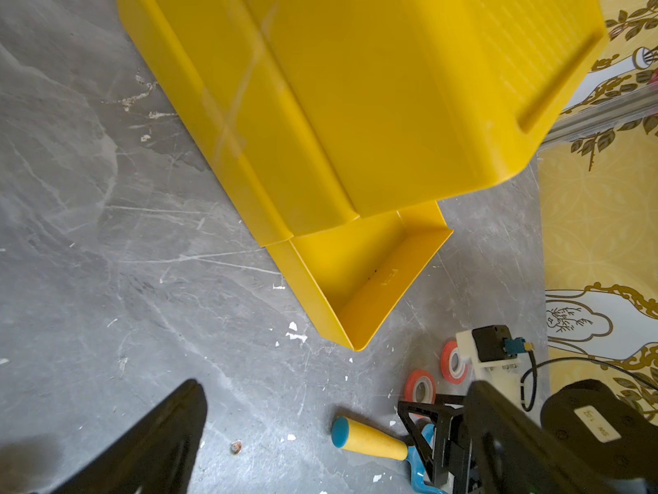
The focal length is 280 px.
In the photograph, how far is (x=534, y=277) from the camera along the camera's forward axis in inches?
22.89

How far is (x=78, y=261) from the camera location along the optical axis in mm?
198

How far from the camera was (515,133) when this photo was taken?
3.22 inches

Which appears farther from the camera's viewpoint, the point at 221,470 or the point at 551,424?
the point at 221,470

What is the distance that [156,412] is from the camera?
8.1 centimetres

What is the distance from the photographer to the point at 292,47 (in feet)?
0.355

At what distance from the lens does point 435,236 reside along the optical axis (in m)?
0.335

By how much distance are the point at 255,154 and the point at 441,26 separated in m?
0.129

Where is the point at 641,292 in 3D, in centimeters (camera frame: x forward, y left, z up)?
(53.8, -61.6, -8.4)

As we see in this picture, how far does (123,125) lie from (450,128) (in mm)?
248

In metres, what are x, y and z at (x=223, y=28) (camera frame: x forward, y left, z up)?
(0.131, 0.051, 0.099)

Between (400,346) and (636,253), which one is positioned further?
(636,253)

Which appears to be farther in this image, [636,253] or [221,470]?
[636,253]

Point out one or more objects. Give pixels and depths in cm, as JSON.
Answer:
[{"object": "open bottom drawer", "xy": [365, 274], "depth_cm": 33.4}]

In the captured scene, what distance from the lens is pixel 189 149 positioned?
24.2 centimetres

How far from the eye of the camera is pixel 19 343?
0.179 m

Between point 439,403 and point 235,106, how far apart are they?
0.396 metres

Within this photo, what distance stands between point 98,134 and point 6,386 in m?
0.166
